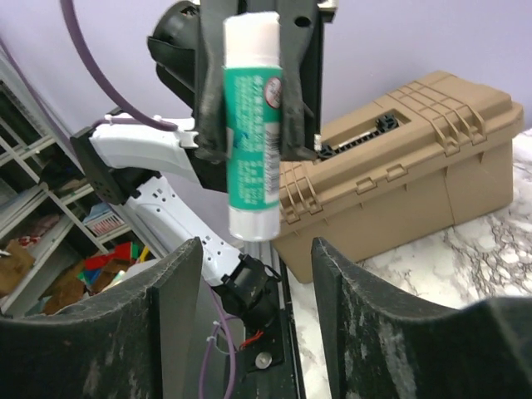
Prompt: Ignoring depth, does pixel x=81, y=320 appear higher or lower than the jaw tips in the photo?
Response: lower

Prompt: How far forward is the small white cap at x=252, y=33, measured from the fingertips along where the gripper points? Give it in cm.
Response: 2.0 cm

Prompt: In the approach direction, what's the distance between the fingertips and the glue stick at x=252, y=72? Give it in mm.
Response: 13 mm

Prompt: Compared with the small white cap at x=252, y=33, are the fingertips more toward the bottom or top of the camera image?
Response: bottom

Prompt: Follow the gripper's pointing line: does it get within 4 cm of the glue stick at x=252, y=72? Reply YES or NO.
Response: NO

